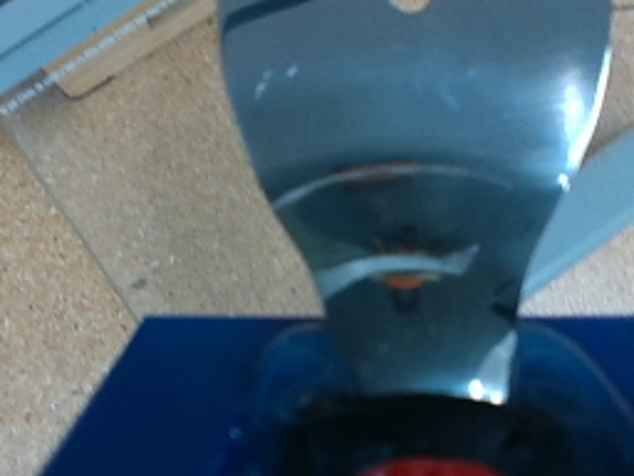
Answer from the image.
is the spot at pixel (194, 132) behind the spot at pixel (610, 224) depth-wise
yes
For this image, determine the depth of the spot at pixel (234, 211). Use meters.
0.312m
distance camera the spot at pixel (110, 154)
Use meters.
0.320m
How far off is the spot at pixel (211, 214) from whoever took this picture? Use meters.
0.312m
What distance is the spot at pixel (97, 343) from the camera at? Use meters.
0.305m
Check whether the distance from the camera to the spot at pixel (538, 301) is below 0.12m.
no
